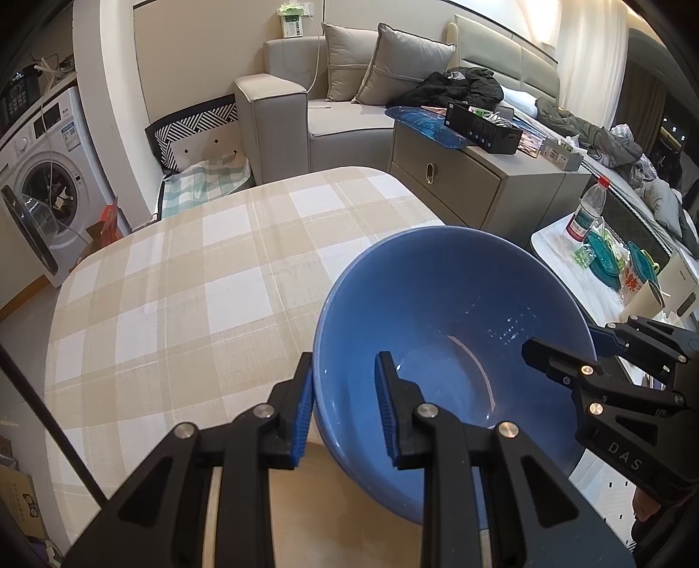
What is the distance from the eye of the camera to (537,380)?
14.2 cm

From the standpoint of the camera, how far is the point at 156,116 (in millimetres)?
958

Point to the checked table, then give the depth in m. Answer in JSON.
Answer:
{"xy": [184, 280], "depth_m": 0.308}

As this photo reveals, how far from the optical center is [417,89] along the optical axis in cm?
95.1

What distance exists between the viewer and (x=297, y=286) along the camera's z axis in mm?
310

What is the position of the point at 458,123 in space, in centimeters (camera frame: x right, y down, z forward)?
(28.3, -42.6, 54.3)

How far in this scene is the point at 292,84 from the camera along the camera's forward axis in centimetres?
74.0

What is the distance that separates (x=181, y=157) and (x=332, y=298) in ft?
5.428

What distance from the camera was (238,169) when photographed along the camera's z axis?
50.28 inches

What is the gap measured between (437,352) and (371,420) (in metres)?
0.075

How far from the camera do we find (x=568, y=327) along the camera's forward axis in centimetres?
12.8

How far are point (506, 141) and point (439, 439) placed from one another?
0.680 m

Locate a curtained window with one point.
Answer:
(586, 57)

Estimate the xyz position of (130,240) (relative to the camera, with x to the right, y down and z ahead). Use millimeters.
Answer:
(-384, -88, 353)

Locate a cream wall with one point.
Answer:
[197, 53]

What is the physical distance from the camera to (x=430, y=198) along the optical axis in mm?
713

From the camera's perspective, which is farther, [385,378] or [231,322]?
[231,322]

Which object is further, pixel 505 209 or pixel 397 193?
pixel 505 209

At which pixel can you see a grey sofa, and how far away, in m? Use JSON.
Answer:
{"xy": [306, 114], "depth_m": 0.740}

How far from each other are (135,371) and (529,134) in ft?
4.218

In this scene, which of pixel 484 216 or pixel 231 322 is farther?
pixel 484 216
